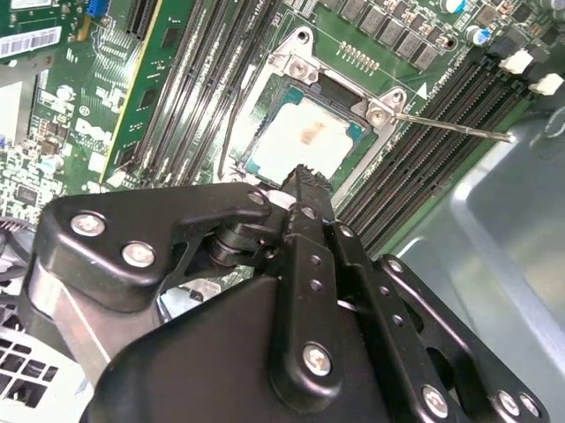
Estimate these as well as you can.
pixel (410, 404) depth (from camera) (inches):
2.5
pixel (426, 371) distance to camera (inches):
2.9
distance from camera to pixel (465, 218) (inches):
7.5
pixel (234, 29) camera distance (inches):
6.3
